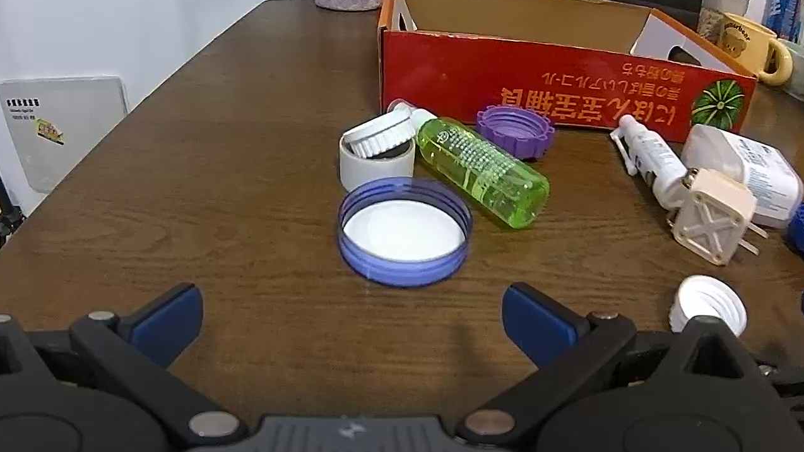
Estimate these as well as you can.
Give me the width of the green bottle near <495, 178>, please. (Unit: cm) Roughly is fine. It's about 3 centimetres across.
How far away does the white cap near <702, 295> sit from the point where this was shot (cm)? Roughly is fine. About 17 centimetres from the camera.
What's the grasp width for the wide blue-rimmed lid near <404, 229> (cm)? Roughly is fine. Roughly 7 centimetres.
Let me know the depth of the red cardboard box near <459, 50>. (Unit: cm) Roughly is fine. 31 centimetres from the camera.
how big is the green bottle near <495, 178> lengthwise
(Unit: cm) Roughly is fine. Best guess, 10 centimetres.
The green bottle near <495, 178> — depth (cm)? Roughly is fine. Estimated at 24 centimetres.
